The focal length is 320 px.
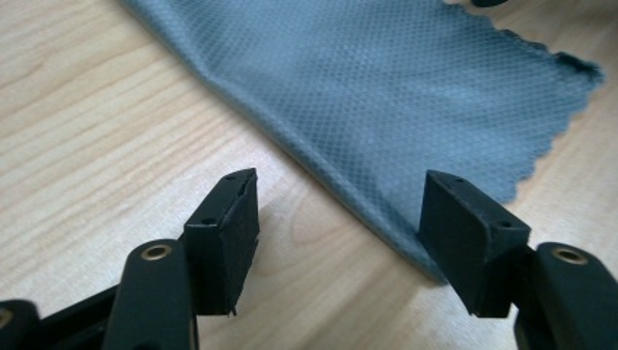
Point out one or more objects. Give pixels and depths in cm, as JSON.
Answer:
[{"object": "cloth", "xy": [379, 88], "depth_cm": 13.5}]

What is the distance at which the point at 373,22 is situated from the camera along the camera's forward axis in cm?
14.7

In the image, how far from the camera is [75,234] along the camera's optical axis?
10.5 cm

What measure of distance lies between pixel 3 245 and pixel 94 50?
0.285 ft

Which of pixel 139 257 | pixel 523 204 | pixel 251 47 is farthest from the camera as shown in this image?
pixel 251 47

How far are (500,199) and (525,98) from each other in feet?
0.172

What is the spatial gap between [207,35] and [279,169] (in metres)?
0.071

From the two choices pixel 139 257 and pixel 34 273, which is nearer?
pixel 139 257

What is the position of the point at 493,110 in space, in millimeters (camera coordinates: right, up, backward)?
(78, 28, -133)

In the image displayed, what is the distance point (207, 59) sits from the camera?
5.24 inches

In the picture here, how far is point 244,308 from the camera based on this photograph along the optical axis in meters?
0.097

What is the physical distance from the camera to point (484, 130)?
0.128 metres

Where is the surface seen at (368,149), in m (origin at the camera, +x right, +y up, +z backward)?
(0.023, 0.010, -0.122)

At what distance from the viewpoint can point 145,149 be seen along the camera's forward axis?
0.119 meters

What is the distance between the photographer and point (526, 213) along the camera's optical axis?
114 millimetres

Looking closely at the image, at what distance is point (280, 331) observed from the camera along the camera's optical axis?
0.311ft

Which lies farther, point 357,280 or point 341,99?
point 341,99

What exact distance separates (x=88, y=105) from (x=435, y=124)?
0.462 feet
